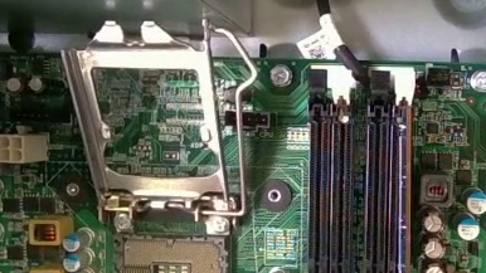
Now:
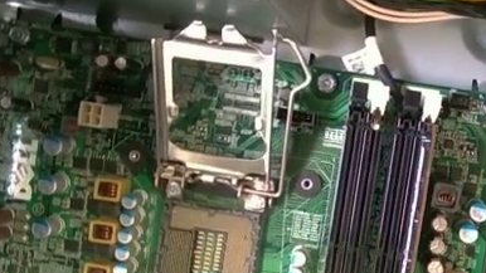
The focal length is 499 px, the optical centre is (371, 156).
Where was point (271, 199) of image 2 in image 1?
[235, 218]
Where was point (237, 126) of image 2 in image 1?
[185, 140]
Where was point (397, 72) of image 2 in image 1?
[362, 52]
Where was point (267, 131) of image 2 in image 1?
[215, 141]
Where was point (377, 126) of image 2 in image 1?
[345, 118]
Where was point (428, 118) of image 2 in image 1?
[403, 101]
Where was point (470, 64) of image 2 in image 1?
[446, 32]
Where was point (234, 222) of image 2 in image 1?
[197, 250]
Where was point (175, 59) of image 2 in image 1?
[99, 71]
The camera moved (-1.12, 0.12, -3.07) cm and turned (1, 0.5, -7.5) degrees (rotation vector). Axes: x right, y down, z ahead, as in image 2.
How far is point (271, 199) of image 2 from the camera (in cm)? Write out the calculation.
Match in image 1: (235, 218)
Lens distortion: small
Without the rotation = (235, 218) rotated by (-1, -0.5, 7.5) degrees = (223, 208)
Parallax in x = 223 - 271 = -48 px
Pixels from centre = 223 - 371 = -148 px
Depth = (focal length * move right - pixels from centre * move ahead) / parallax = (499 * (-1.12) - (-148) * (-3.07)) / (-48) = (-558.88 - 454.36) / (-48) = -1013.24 / (-48) = 21.1 cm
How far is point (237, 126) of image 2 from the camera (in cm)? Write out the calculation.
Match in image 1: (185, 140)
Lens distortion: small
Without the rotation = (185, 140) rotated by (-1, -0.5, 7.5) degrees = (183, 124)
Parallax in x = 183 - 237 = -54 px
Pixels from centre = 183 - 371 = -188 px
Depth = (focal length * move right - pixels from centre * move ahead) / parallax = (499 * (-1.12) - (-188) * (-3.07)) / (-54) = (-558.88 - 577.16) / (-54) = -1136.04 / (-54) = 21.0 cm
